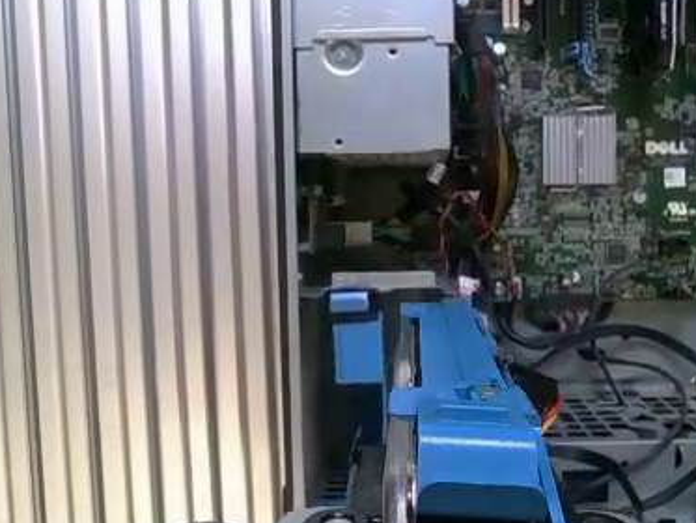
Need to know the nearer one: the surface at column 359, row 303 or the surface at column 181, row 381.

the surface at column 359, row 303

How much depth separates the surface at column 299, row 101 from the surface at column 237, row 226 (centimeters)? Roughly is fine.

18 centimetres

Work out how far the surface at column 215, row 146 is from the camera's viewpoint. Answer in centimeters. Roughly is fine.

49 centimetres

